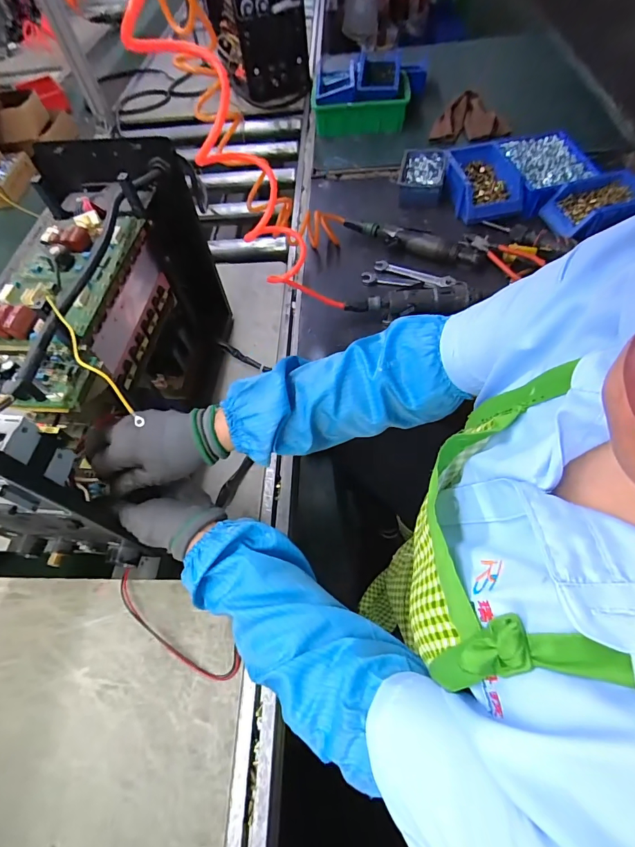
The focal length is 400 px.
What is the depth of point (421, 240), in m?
0.765
